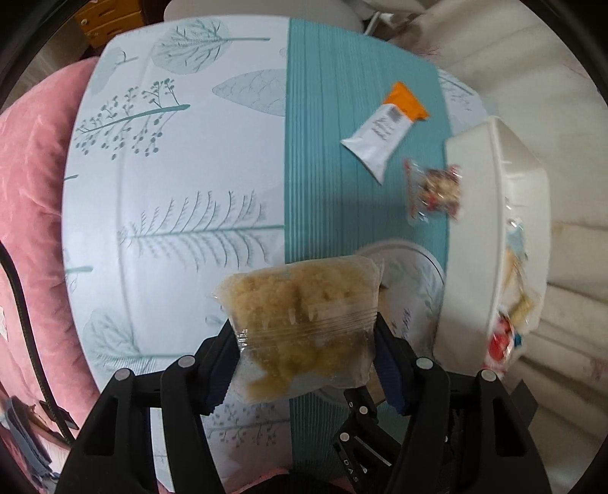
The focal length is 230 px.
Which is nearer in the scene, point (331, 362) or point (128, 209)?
point (331, 362)

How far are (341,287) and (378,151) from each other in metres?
0.155

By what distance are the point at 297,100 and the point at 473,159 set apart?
19.7cm

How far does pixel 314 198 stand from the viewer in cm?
19.8

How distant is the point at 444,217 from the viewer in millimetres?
245

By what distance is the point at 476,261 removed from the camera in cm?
20.2

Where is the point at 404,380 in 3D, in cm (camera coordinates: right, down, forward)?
(3.4, 4.1, 6.6)

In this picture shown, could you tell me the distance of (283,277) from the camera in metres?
0.100

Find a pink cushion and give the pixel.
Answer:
[33,170]

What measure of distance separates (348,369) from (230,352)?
54 millimetres

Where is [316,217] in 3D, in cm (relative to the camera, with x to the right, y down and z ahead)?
(1.2, -3.5, 20.0)

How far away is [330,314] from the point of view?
0.306ft

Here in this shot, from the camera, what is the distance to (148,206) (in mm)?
159

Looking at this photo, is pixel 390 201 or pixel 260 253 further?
pixel 390 201

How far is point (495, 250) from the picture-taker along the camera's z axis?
6.87 inches

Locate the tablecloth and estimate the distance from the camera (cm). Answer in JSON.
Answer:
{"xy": [171, 190], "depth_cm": 16.4}

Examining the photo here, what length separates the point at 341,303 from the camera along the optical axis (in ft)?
0.314

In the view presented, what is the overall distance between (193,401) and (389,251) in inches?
8.42

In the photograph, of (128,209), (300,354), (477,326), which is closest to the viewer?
(300,354)
